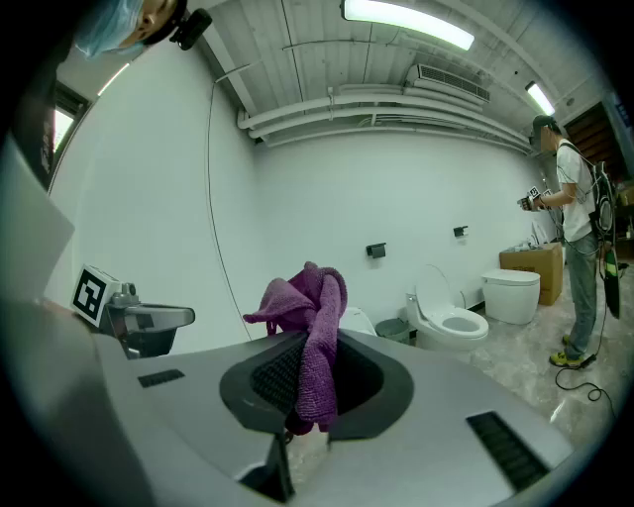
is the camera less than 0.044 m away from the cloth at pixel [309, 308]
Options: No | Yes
No
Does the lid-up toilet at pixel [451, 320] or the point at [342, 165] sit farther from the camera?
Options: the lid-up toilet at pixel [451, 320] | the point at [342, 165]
the point at [342, 165]
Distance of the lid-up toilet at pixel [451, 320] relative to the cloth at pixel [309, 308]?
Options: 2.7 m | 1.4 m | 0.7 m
1.4 m
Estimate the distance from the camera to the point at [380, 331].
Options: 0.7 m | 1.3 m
1.3 m
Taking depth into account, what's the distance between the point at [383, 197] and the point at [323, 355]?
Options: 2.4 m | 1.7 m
1.7 m
